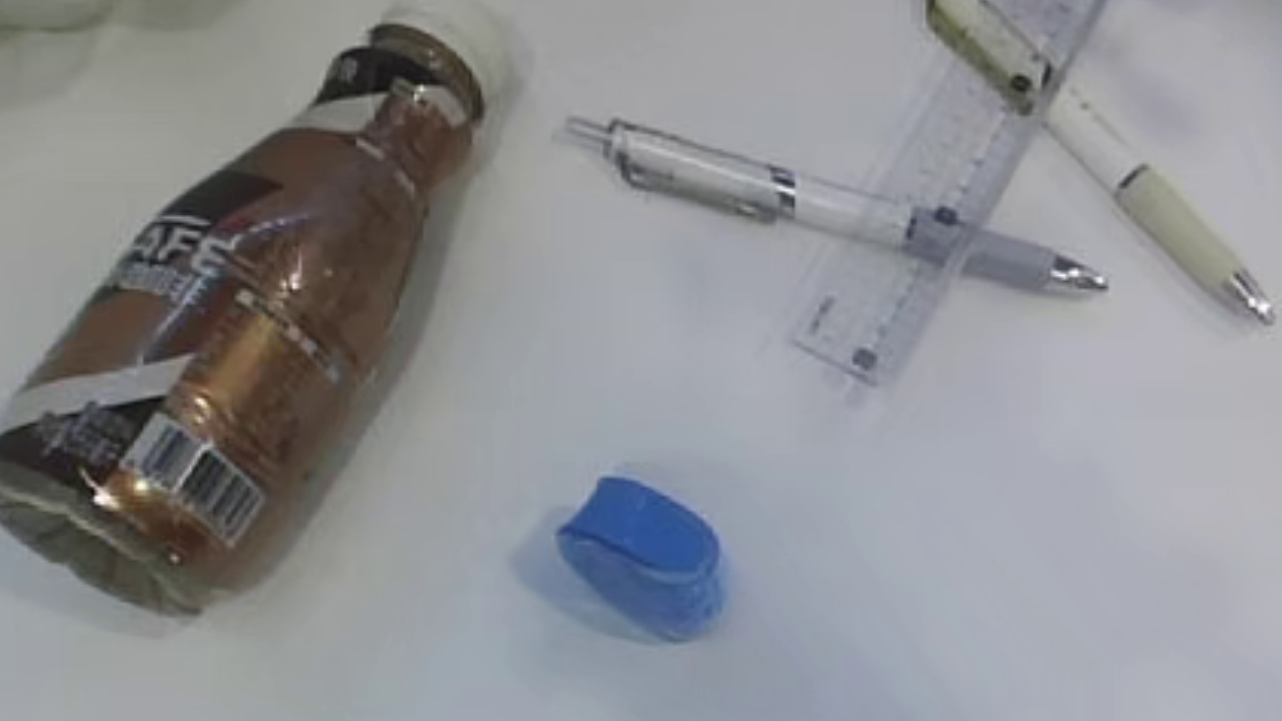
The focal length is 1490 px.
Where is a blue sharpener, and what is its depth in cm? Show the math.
Position in the image: (637, 552)
Edge pixels: (581, 502), (721, 615)
Size in pixels = √((721 − 581)² + (615 − 502)²) = 180 px
Physical size ≈ 4.3 cm
Depth = focal length × physical size ÷ size in pixels = 1490 × 4.3 ÷ 180 = 35.6 cm
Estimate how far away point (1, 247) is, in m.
0.375
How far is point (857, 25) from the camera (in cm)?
42.8
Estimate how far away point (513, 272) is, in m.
0.389
